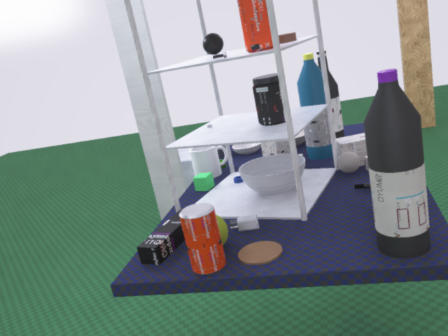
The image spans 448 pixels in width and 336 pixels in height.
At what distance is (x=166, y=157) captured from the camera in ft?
3.606

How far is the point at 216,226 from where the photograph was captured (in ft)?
2.758

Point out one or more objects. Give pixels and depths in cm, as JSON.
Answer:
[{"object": "mug", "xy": [207, 159], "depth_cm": 139.3}, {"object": "bowl", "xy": [269, 168], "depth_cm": 125.3}]

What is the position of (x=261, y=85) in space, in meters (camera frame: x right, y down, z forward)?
(0.088, -0.193, 1.070)

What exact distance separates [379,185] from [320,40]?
0.536m

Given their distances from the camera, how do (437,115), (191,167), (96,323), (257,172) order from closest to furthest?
(257,172) < (96,323) < (191,167) < (437,115)

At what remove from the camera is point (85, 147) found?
583.7cm

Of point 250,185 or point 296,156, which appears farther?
point 250,185

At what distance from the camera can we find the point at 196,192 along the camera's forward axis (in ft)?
4.321

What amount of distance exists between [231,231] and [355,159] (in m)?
0.405

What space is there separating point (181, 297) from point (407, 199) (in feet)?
4.657

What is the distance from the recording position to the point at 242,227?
99.3 cm

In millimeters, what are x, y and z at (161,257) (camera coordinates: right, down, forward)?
(-128, 182, 931)

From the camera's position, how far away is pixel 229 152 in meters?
1.389

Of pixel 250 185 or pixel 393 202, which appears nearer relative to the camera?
pixel 393 202

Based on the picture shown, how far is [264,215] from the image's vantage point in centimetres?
104.8

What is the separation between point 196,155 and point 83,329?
39.24 inches

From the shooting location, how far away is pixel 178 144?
1.099 meters
